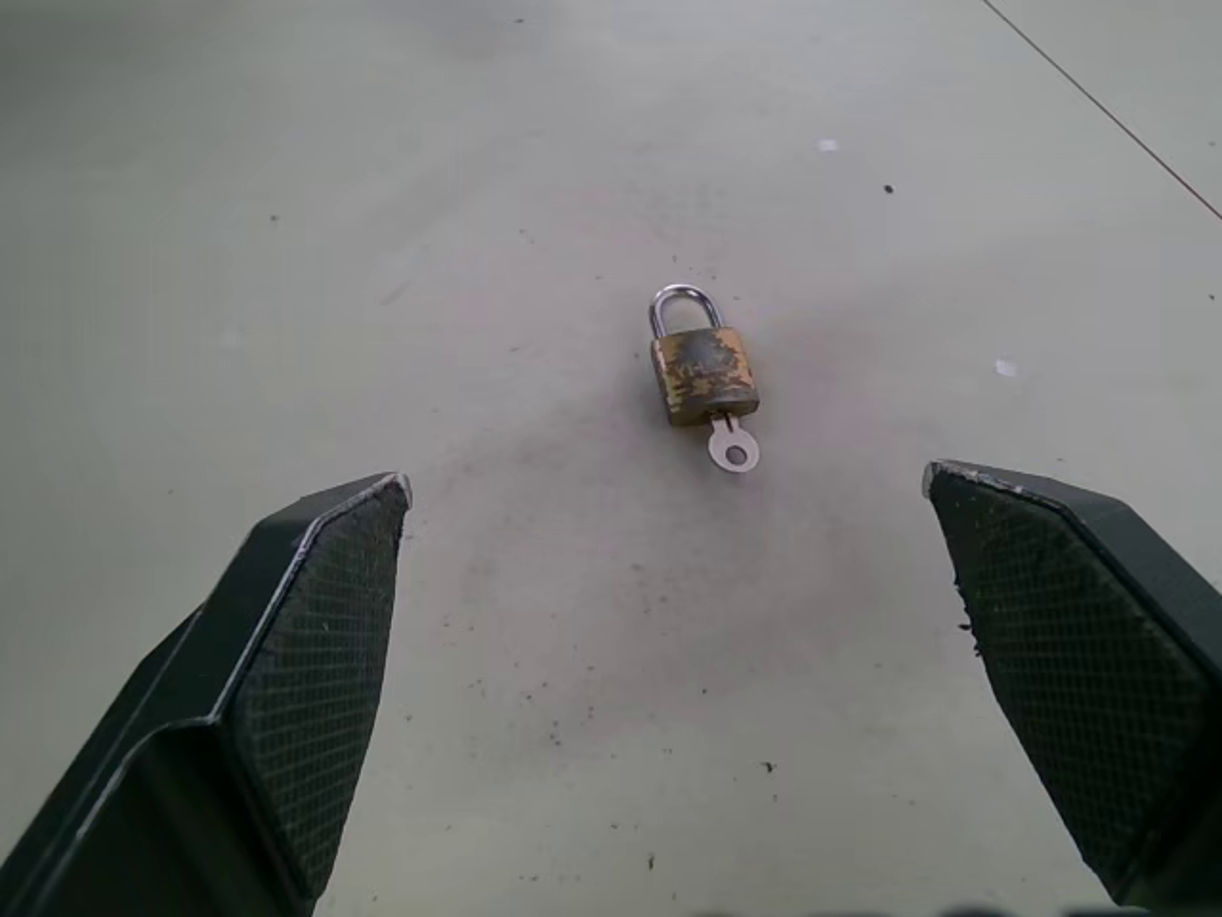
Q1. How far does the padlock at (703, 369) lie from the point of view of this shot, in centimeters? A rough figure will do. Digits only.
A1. 20

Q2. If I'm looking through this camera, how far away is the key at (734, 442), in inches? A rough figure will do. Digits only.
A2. 8

